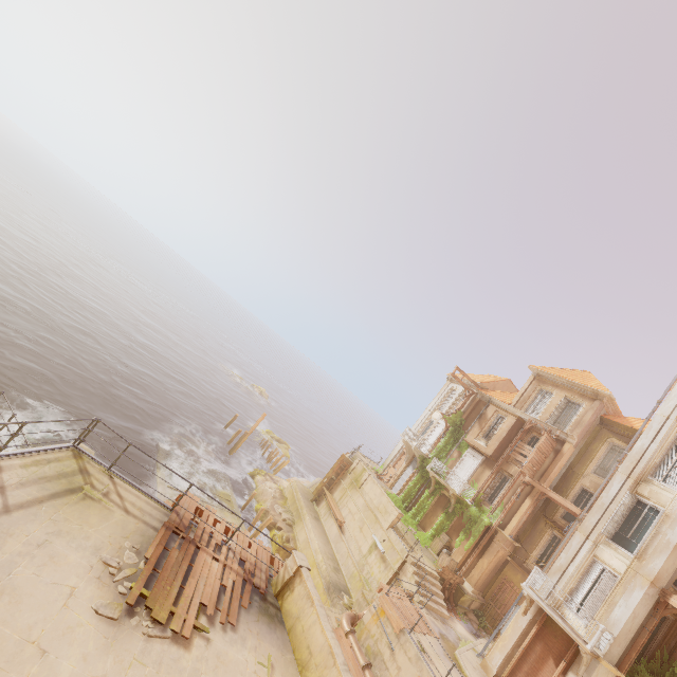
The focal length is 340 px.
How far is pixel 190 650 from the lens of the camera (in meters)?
7.09

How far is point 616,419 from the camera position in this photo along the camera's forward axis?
24156mm

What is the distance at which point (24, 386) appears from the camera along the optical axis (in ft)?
77.3

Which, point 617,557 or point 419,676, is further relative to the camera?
point 617,557

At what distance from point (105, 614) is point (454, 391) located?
32.8m

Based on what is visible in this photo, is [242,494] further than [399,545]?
Yes

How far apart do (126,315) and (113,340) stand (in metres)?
15.9

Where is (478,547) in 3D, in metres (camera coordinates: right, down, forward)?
(9.85, 14.69, 23.80)

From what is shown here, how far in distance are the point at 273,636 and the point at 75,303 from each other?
50.6m

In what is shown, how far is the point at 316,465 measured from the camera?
58.6m

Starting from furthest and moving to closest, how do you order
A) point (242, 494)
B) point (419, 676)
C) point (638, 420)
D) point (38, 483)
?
point (242, 494), point (638, 420), point (419, 676), point (38, 483)

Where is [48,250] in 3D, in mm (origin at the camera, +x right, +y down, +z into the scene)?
(-49807, -15151, 58062)

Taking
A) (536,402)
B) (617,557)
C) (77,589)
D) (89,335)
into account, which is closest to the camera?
(77,589)

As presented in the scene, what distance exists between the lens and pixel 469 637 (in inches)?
772

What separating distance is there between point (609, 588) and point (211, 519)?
61.0 feet

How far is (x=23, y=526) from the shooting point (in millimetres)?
6895

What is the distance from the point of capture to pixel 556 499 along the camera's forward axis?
21.9 m

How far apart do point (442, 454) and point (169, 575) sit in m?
26.2

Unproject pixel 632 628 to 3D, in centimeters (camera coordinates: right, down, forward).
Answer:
(1276, 1263, 1472)

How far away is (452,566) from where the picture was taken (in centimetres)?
2266

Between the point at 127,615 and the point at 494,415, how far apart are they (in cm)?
2813

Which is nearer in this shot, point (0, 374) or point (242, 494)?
point (0, 374)

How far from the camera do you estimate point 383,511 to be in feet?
80.9
